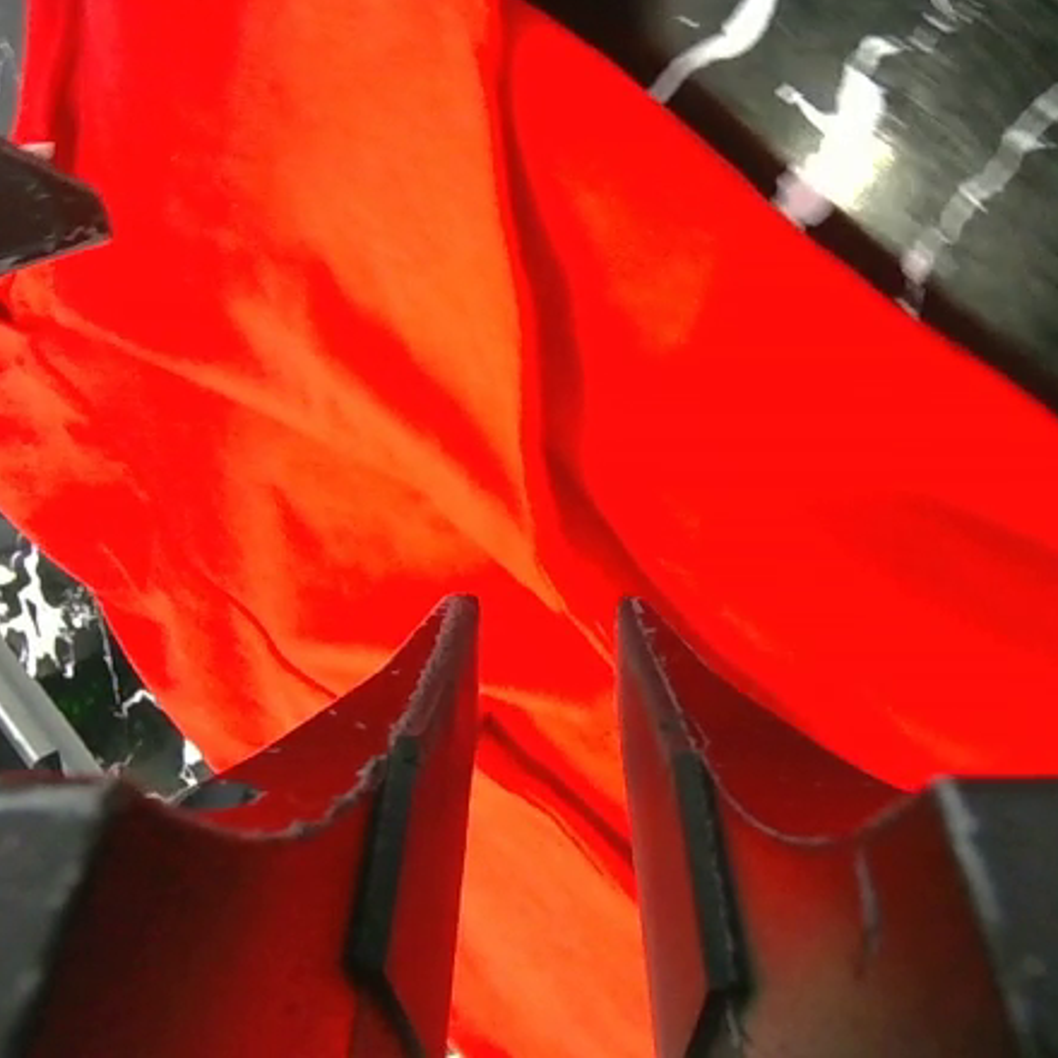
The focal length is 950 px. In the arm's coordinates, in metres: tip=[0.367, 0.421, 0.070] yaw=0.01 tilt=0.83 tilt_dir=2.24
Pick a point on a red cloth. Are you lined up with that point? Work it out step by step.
Red cloth: pixel (436, 323)
Going straight down, the gripper lands at: (672, 543)
Offset right in the picture ≈ -0.049 m
Offset up in the picture ≈ 0.042 m
Picture right, in the arm's axes = (cos(yaw), sin(yaw)) = (cos(0.01), sin(0.01)) = (1.000, 0.010)
Picture up, in the arm's axes = (-sin(yaw), cos(yaw)) = (-0.010, 1.000)
Move = offset right × picture right + offset up × picture up = -0.049 × (1.000, 0.010) + 0.042 × (-0.010, 1.000) = (-0.049, 0.042) m
New position = tip + move = (0.367, 0.421) + (-0.049, 0.042) = (0.318, 0.463) m
Distance to move = √((-0.049)² + 0.042²) = 0.065 m
Lined up (within 0.02 m)? 0.065 ≥ 0.02, so no
